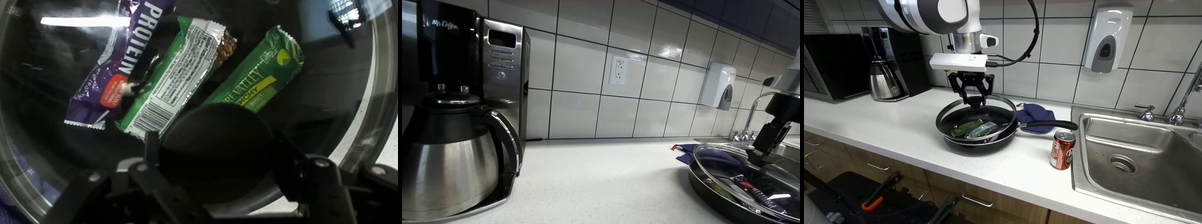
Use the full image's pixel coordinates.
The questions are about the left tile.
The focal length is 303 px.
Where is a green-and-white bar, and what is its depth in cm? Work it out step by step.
Location: (176, 76)
Endpoints: (140, 138), (211, 21)
Span in the image = sqrt((211 - 140)^2 + (138 - 21)^2) = 137 px
Physical span ≈ 12.3 cm
Distance from the camera = focal length * physical span / span in the image = 303 * 12.3 / 137 = 27.2 cm
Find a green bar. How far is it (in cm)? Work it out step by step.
Location: (258, 74)
Endpoints: (240, 64), (274, 95)
Span in the image = sqrt((274 - 240)^2 + (95 - 64)^2) = 46 px
Physical span ≈ 4.2 cm
Distance from the camera = focal length * physical span / span in the image = 303 * 4.2 / 46 = 27.7 cm
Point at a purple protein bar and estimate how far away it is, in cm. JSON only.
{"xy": [138, 38], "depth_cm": 23.7}
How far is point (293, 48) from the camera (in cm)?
26.0
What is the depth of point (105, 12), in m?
0.247
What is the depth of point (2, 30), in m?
0.184
